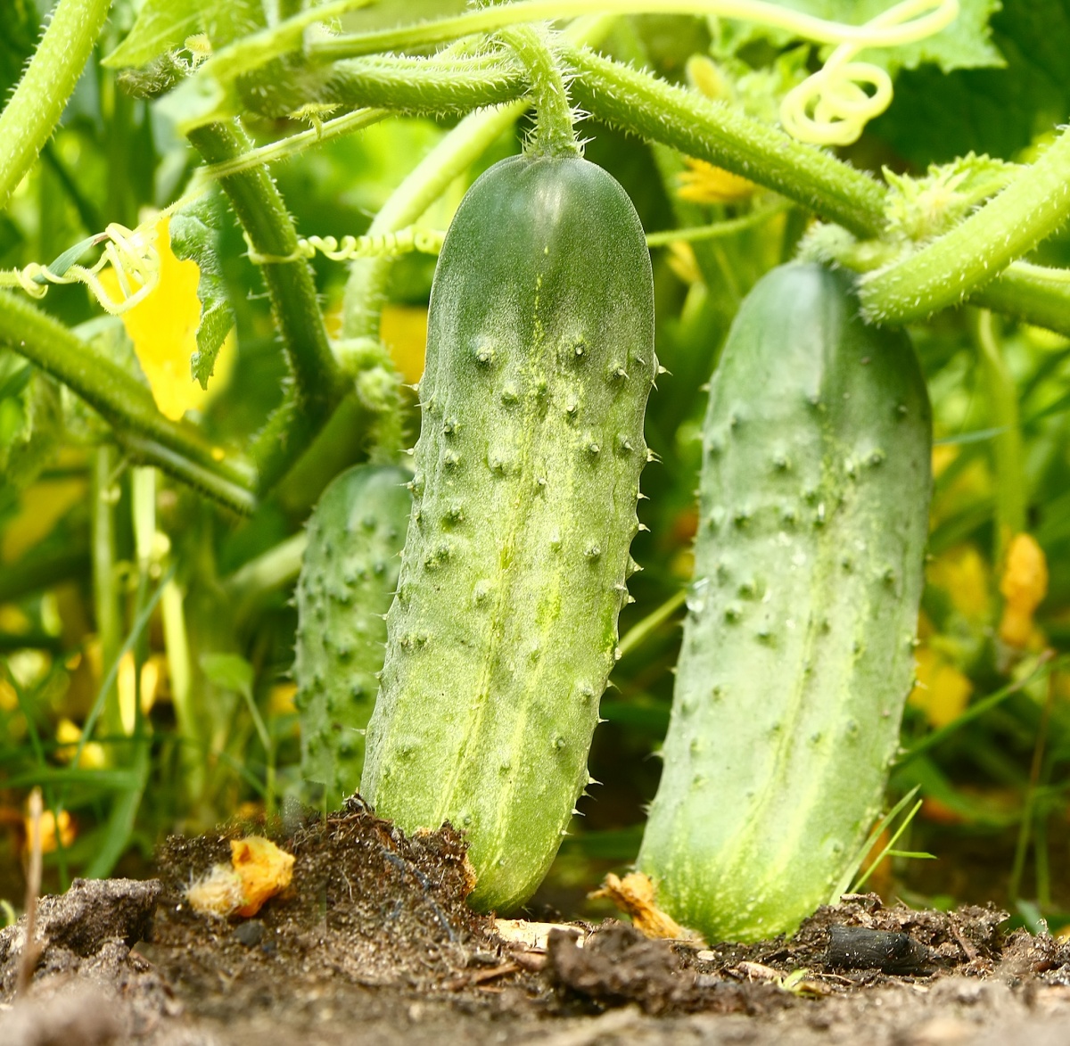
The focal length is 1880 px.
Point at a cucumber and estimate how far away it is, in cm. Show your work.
Pixel: (515, 520)
Edges: (473, 905), (563, 161)
Size in the image = √((563 - 473)² + (905 - 161)²) = 749 px
Real size ≈ 11.1 cm
Depth = focal length · real size / size in the image = 1880 · 11.1 / 749 = 27.9 cm
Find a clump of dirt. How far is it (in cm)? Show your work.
Pixel: (328, 910)
Edges: (159, 920), (489, 920)
Size in the image = 489 - 159 = 330 px
Real size ≈ 4.6 cm
Depth = focal length · real size / size in the image = 1880 · 4.6 / 330 = 26.2 cm
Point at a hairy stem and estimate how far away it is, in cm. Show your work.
Pixel: (283, 295)
Edges: (234, 122), (311, 440)
Size in the image = √((311 - 234)² + (440 - 122)²) = 327 px
Real size ≈ 5.5 cm
Depth = focal length · real size / size in the image = 1880 · 5.5 / 327 = 31.6 cm
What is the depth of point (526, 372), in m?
0.277
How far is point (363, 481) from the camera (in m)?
0.334
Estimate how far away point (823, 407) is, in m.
0.317
